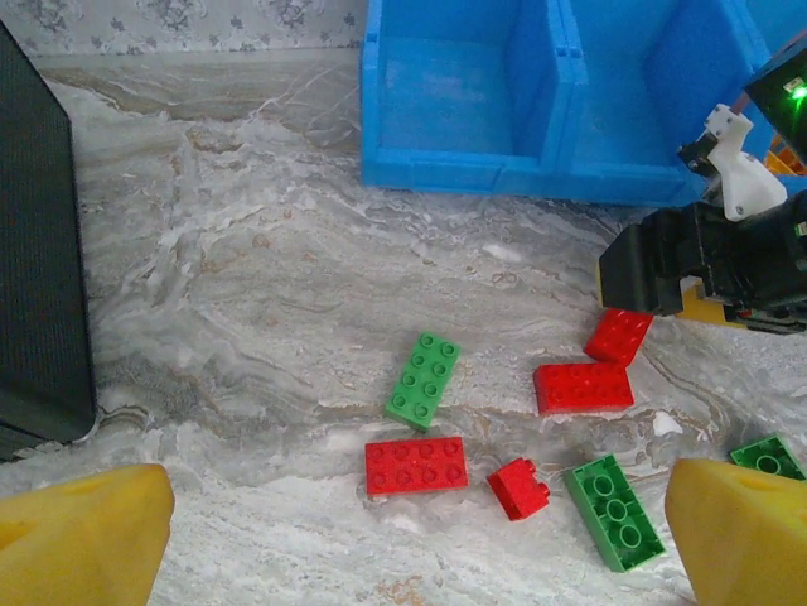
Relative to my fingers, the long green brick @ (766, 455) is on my right.
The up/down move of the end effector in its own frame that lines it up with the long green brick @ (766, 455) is 17 centimetres down.
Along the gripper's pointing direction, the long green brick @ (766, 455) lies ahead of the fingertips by 20 centimetres.
